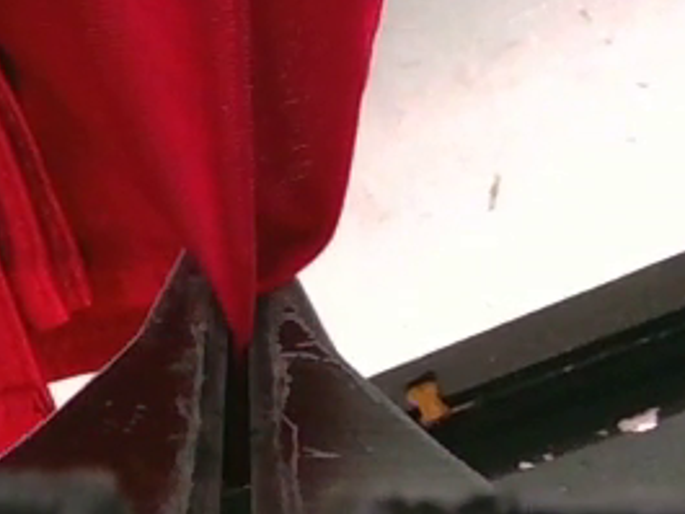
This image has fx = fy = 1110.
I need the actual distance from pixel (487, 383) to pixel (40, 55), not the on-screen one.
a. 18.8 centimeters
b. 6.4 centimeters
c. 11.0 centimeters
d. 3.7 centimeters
c
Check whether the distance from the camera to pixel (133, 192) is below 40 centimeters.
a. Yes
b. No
a
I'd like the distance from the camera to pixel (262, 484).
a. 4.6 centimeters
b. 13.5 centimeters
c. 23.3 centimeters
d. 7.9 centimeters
d
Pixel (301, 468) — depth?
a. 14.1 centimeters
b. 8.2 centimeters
b
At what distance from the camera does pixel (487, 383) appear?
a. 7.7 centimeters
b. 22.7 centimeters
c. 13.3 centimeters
b
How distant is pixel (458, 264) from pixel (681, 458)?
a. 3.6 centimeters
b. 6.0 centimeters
b
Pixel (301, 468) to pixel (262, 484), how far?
0.4 centimeters
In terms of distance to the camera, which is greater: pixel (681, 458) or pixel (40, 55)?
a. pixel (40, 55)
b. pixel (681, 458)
b
